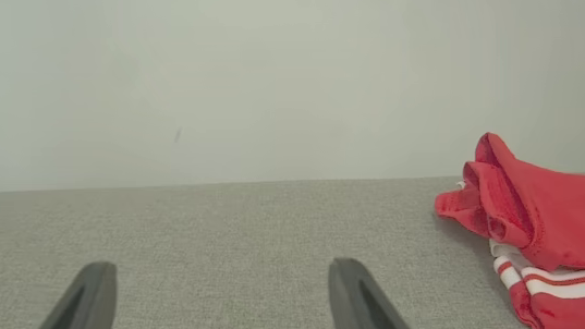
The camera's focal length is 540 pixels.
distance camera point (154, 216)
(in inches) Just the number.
15.7
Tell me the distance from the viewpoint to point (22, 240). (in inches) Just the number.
14.3
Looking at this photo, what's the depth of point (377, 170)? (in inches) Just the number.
24.9
